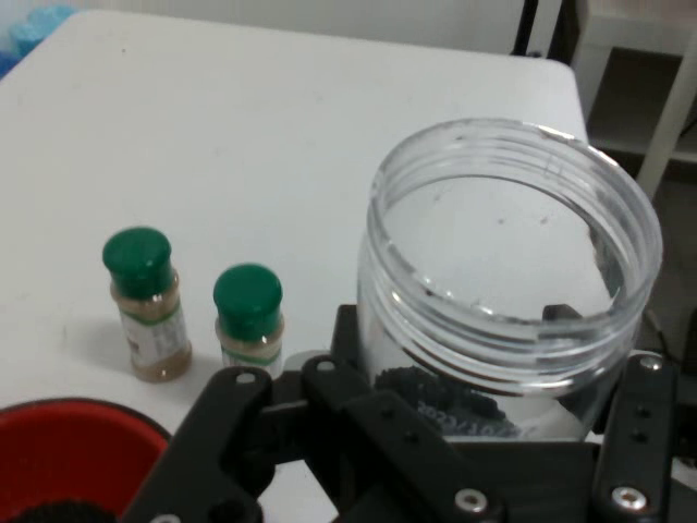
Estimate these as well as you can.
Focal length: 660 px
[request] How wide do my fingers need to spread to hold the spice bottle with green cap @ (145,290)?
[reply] 3.4 centimeters.
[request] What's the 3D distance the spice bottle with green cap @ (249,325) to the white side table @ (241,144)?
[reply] 31.6 centimeters.
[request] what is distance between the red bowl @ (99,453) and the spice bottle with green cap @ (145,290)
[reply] 8.9 centimeters.
